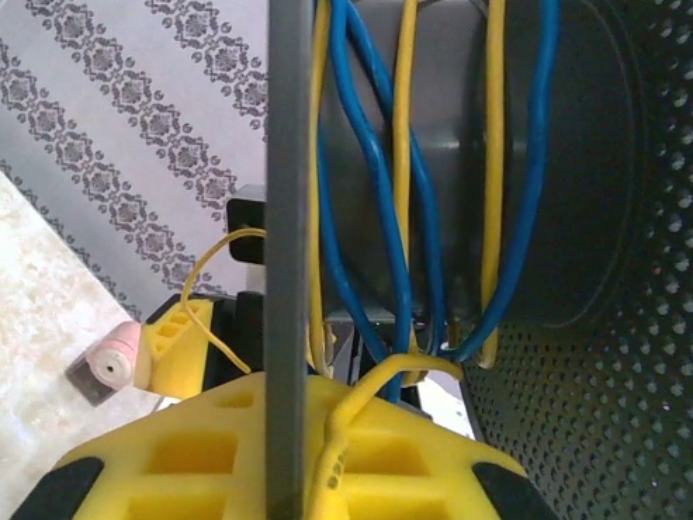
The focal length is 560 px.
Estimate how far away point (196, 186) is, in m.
0.79
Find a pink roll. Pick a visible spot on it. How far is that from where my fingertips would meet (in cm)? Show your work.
Where the fingertips would meet: at (287, 401), depth ≈ 9.4 cm
Pink roll: at (111, 361), depth ≈ 61.8 cm
Ahead = object depth - fingertip depth = 61.8 - 9.4 = 52.4 cm
Right of the fingertips ≈ -19.3 cm
Down from the fingertips ≈ 14.7 cm
Straight-line distance = √(ahead² + right² + down²) = √(52.4² + (-19.3)² + 14.7²) = 57.7 cm
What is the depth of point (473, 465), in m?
0.06
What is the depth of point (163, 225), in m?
0.82
